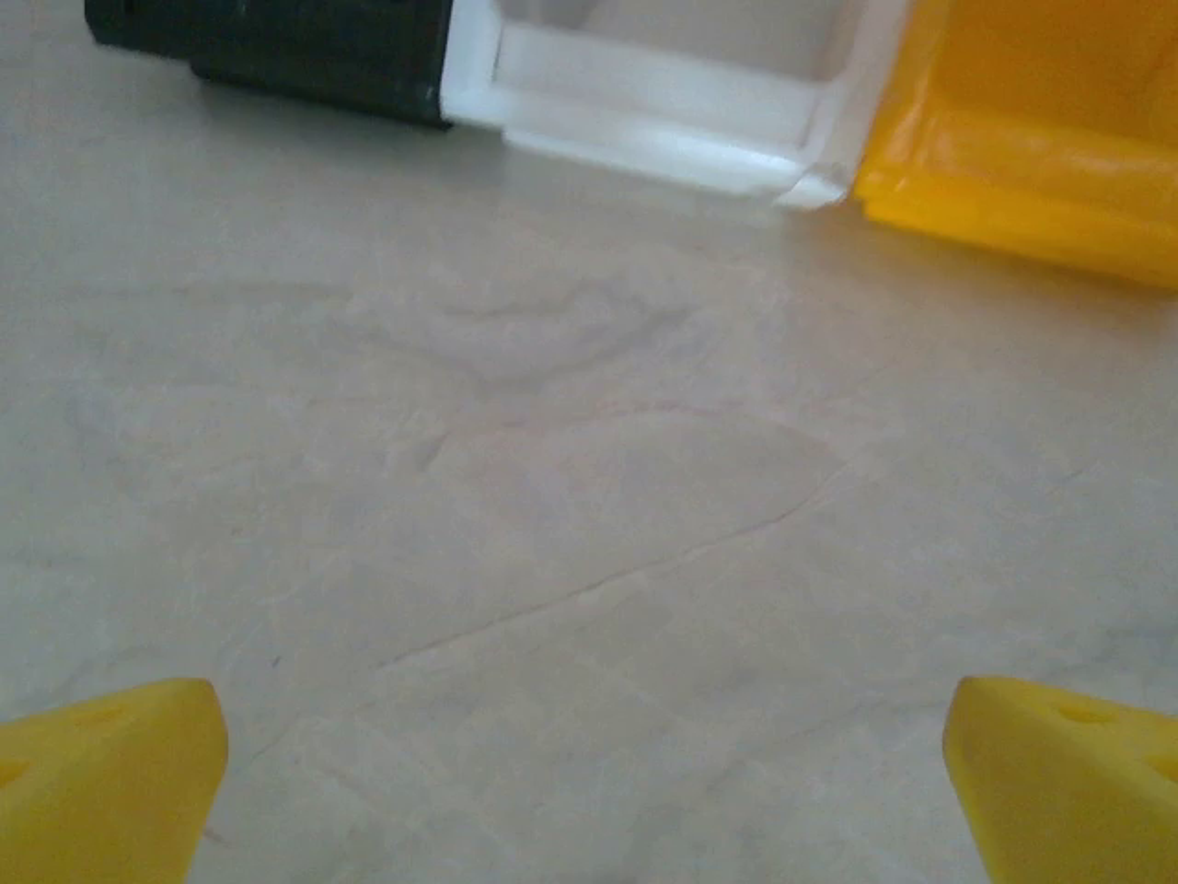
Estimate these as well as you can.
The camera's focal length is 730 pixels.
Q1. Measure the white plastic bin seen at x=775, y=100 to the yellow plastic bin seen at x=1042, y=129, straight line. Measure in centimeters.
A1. Roughly 6.8 centimetres

